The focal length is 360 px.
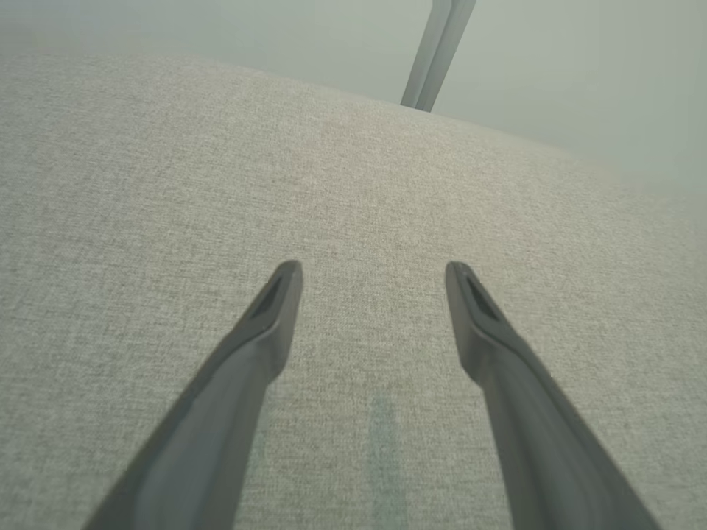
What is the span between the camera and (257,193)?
0.639 feet

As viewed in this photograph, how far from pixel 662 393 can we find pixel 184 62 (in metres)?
0.382

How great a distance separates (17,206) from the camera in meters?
0.153

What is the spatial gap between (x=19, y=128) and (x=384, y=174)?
0.205 metres

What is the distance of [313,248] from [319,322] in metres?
0.041

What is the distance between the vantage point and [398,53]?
0.625 m

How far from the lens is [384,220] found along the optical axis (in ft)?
0.673

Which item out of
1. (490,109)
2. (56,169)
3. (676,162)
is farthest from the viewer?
(676,162)

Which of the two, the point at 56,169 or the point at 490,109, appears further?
the point at 490,109

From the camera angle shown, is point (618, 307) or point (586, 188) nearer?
point (618, 307)

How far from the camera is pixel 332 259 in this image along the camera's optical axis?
17.6cm

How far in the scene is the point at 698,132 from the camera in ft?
2.553

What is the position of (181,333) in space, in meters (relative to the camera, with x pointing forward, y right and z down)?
(0.135, -0.063, 0.025)

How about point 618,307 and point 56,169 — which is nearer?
point 56,169

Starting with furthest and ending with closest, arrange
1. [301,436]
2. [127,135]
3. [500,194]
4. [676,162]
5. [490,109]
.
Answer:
[676,162]
[490,109]
[500,194]
[127,135]
[301,436]

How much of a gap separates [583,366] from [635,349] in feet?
0.143

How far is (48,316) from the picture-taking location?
127 mm

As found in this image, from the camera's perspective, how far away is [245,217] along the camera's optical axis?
180 millimetres

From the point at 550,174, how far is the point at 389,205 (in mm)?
183

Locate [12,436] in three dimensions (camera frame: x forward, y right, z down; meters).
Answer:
(0.103, -0.099, 0.050)

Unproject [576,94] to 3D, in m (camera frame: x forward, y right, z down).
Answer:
(0.703, 0.454, -0.347)

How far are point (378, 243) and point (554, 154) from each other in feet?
0.859

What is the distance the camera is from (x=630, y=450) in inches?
5.84
